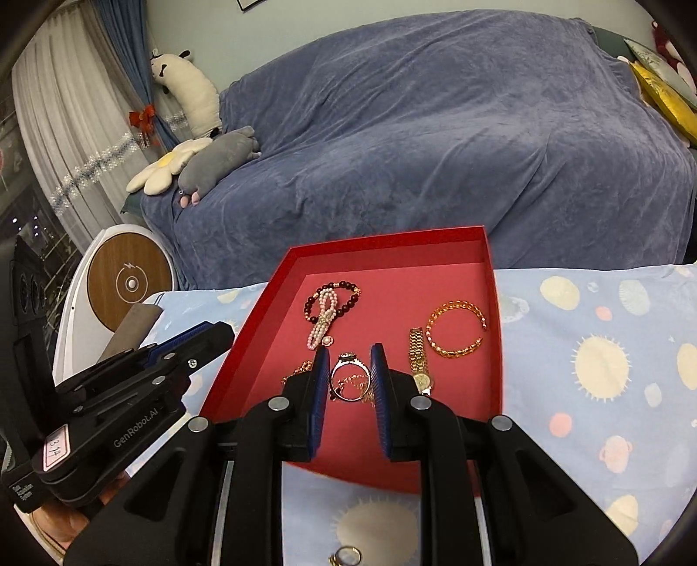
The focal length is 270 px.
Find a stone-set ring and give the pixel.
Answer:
(350, 378)

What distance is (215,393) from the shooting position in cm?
21.6

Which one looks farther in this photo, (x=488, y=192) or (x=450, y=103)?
(x=450, y=103)

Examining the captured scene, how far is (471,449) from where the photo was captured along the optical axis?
6.1cm

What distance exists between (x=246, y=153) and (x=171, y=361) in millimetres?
1218

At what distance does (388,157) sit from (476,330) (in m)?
0.546

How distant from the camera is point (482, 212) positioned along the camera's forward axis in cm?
58.2

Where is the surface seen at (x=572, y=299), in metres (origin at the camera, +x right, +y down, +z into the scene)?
(0.227, 0.017, 0.201)

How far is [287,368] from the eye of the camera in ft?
0.873

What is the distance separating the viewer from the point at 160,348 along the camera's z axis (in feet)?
0.431

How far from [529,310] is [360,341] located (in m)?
0.172

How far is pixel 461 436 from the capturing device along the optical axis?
60mm

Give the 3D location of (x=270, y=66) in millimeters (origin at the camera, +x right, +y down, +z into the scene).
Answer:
(-406, -1117, 1009)

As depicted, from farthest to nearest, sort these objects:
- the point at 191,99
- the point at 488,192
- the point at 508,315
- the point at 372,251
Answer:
1. the point at 191,99
2. the point at 488,192
3. the point at 372,251
4. the point at 508,315

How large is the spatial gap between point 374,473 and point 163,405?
0.516ft

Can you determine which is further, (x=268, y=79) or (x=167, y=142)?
(x=167, y=142)

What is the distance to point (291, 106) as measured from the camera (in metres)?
1.061

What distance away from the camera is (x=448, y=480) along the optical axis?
46 mm
